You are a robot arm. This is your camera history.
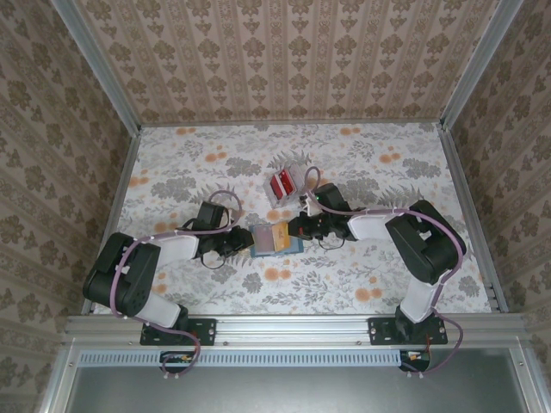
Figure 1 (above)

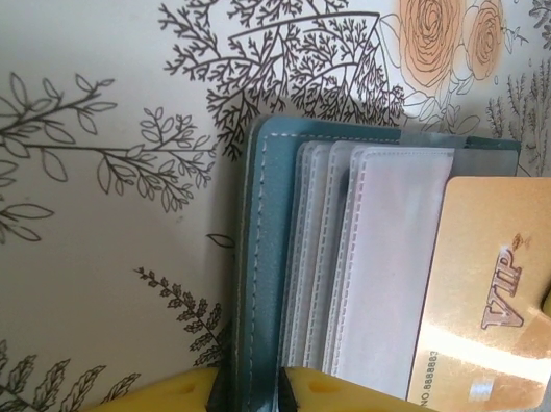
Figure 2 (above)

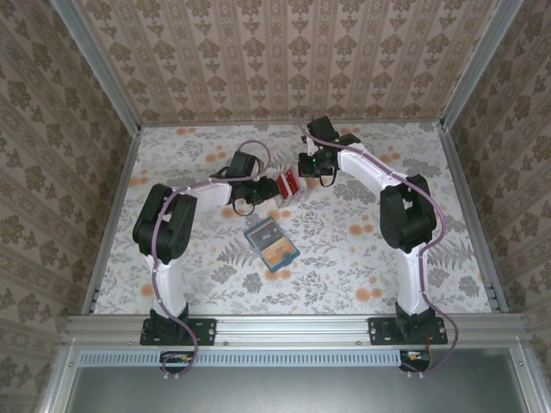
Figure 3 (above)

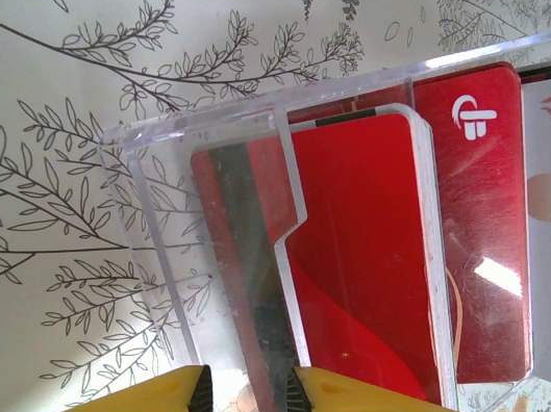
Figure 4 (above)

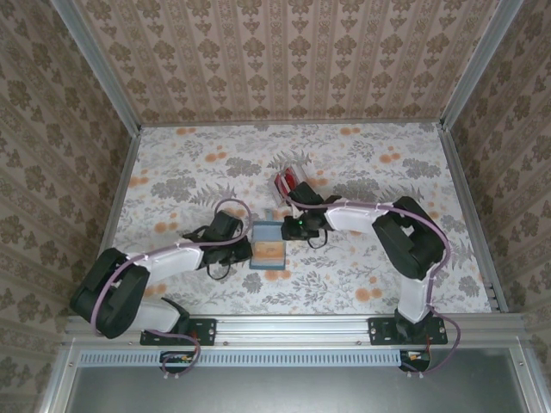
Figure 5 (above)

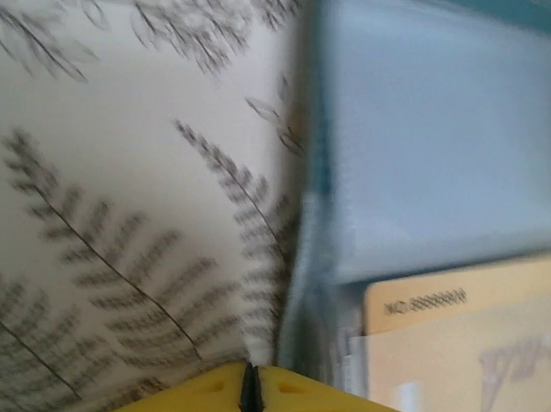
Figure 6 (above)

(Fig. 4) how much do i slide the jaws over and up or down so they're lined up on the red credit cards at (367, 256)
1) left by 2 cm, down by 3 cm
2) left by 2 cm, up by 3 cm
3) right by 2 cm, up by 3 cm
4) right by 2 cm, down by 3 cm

3

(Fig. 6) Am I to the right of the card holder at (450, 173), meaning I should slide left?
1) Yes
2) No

2

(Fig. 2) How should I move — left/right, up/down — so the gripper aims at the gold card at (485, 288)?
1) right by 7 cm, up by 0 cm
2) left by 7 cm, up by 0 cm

1

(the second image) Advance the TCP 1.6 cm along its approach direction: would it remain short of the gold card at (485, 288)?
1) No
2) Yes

2

